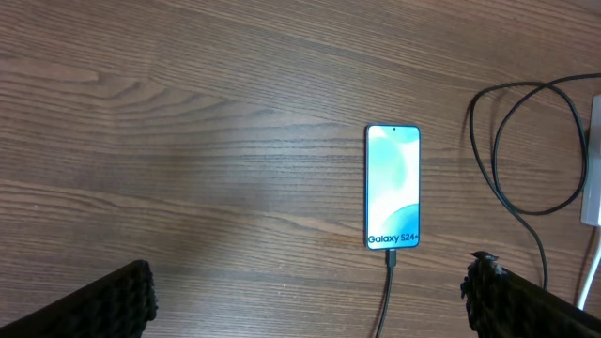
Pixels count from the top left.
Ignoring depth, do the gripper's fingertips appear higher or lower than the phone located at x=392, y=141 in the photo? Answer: The gripper's fingertips are lower in the photo.
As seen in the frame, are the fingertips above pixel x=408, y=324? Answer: Yes.
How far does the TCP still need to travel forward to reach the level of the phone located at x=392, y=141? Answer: 29cm forward.
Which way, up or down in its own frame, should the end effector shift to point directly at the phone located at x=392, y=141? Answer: Move the gripper down.
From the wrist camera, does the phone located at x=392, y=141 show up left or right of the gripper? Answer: The answer is right.
